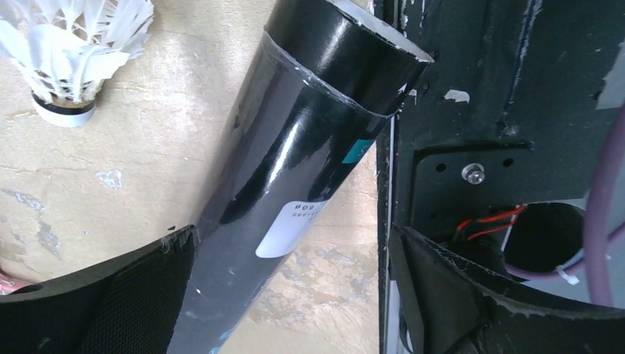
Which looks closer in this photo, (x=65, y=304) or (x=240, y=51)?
(x=65, y=304)

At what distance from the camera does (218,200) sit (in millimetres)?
157

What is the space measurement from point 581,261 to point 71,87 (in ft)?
1.174

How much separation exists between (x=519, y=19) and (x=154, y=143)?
0.213 m

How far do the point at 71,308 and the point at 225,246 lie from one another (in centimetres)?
9.5

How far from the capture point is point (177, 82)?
0.175 metres

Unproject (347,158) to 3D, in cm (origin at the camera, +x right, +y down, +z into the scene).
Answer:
(1.3, -0.9, 13.7)

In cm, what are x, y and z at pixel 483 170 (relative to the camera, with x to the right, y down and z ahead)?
(10.7, -0.6, 20.1)

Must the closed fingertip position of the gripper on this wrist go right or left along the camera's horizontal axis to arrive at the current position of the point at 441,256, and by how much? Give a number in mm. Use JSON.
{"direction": "right", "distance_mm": 51}

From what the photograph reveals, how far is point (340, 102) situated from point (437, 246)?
0.066 meters

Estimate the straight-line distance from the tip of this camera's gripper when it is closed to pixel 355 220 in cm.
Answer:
9.6

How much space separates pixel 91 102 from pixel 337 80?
136 millimetres

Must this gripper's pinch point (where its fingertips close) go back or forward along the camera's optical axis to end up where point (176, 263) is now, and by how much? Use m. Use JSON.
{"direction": "back", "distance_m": 0.025}

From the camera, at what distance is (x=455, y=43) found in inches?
6.30

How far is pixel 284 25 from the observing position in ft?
0.376

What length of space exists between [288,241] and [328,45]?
0.327 ft

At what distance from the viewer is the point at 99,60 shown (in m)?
0.128

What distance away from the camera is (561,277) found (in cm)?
26.4

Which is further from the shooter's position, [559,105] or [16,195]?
[16,195]

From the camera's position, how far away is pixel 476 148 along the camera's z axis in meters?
0.193

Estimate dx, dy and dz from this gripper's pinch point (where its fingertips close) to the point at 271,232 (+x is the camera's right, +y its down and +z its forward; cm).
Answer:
(-1.5, 0.1, 0.9)

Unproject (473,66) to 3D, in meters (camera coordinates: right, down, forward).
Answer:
(0.083, -0.060, 0.167)

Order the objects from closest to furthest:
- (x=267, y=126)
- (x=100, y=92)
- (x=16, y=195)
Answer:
(x=267, y=126), (x=100, y=92), (x=16, y=195)

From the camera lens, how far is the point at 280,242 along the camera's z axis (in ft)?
0.538

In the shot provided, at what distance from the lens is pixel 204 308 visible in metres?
0.193

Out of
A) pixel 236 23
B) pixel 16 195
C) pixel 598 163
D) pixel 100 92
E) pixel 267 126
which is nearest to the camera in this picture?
pixel 267 126
